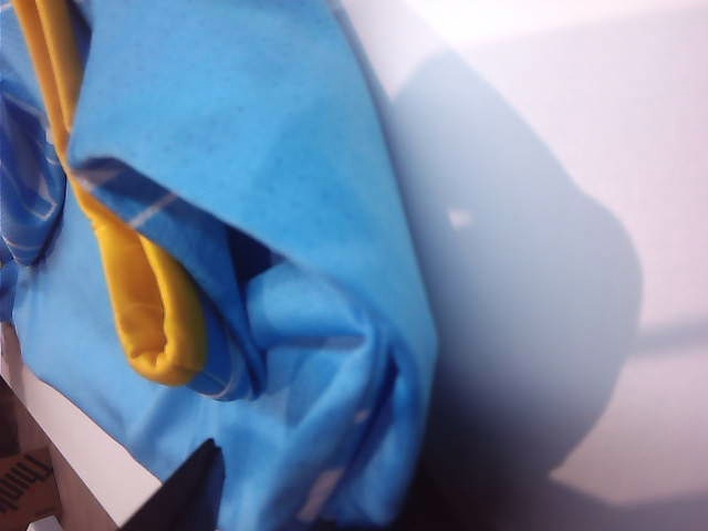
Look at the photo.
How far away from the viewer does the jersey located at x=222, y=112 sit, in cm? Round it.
8 centimetres.
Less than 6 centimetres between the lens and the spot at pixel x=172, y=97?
No.
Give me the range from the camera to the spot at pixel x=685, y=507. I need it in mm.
67 millimetres.
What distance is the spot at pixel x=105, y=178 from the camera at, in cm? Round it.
9 centimetres.
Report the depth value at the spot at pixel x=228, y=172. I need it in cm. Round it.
8 centimetres.
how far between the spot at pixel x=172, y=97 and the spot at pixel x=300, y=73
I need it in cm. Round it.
2 centimetres.
